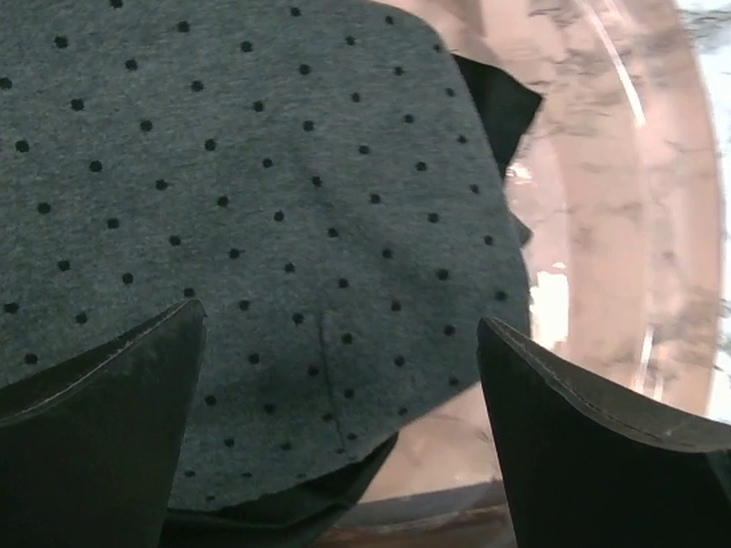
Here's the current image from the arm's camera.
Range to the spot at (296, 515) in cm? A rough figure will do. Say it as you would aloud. twenty-four centimetres
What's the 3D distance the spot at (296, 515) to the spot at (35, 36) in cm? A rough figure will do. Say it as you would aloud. twenty-one centimetres
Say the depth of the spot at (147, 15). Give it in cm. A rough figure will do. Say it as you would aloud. eighteen centimetres
